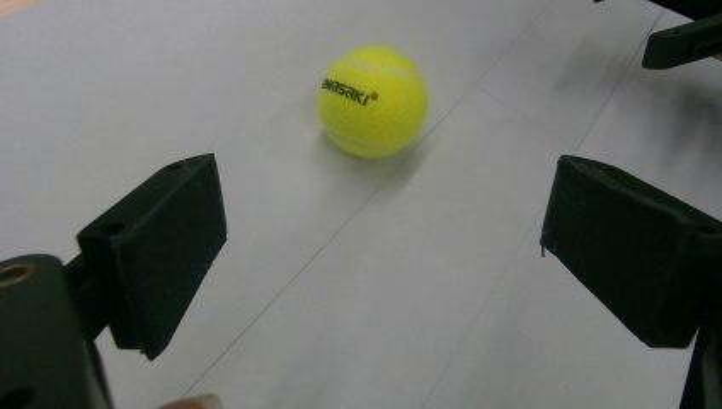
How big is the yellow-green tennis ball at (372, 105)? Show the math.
Actual span ≈ 6.3 cm
Edge pixels: (372, 46), (372, 157)
Span in the image = 157 - 46 = 111 px
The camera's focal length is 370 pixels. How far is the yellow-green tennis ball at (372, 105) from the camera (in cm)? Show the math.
Distance = focal length × actual span / span in the image = 370 × 6.3 / 111 = 21.0 cm
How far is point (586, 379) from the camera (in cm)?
20.0
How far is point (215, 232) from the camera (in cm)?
9.2
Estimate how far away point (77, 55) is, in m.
0.26
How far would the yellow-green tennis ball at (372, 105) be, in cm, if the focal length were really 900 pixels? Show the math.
Distance = focal length × actual span / span in the image = 900 × 6.3 / 111 = 51.1 cm
